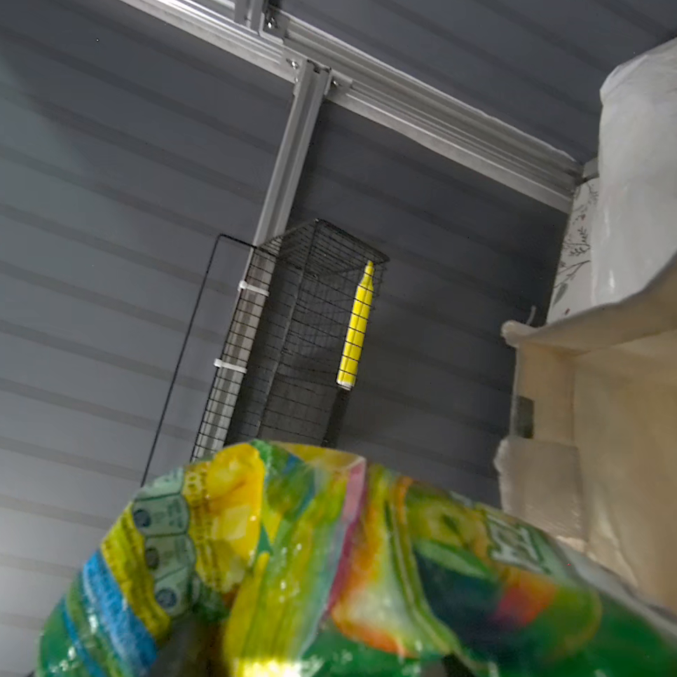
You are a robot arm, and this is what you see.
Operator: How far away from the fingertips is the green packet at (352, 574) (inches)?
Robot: 0.8
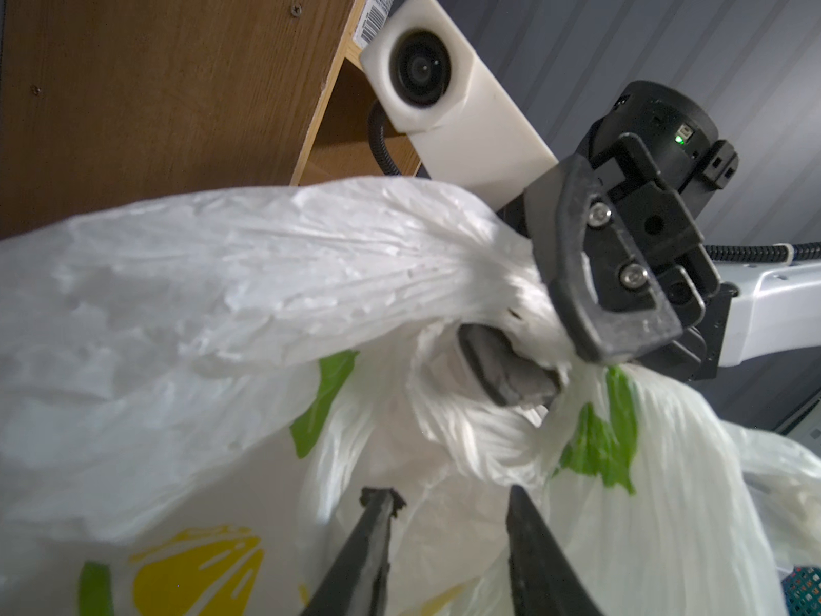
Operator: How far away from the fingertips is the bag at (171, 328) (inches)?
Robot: 3.0
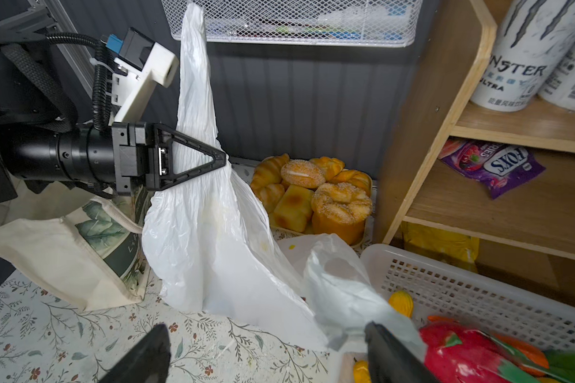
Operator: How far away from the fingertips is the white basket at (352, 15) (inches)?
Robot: 14.8
